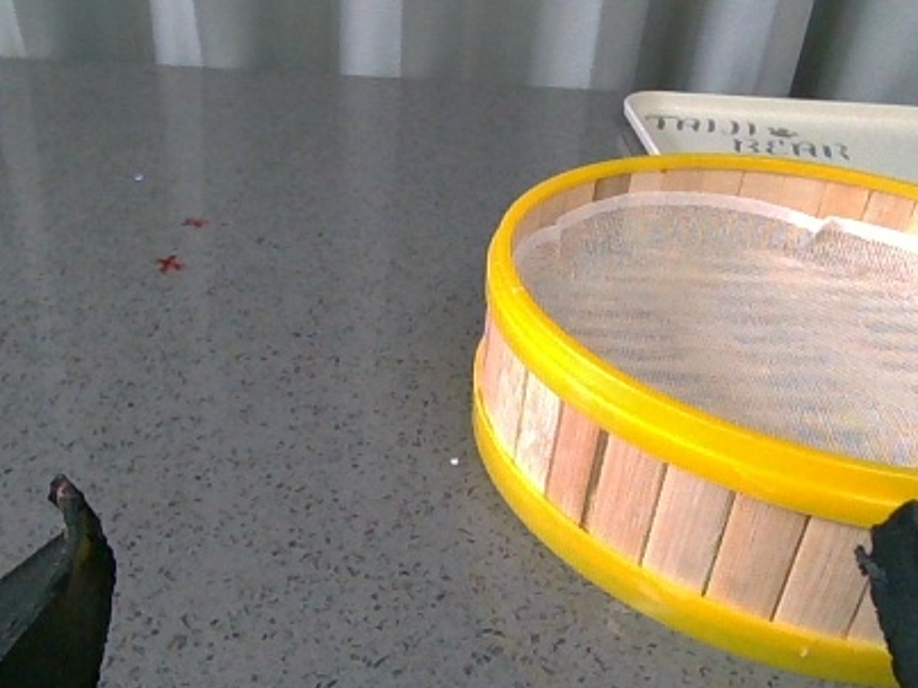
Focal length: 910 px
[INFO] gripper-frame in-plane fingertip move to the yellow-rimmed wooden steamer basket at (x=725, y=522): right by 73 millimeters, down by 81 millimeters
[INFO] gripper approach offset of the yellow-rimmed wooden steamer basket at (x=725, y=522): 101 millimeters
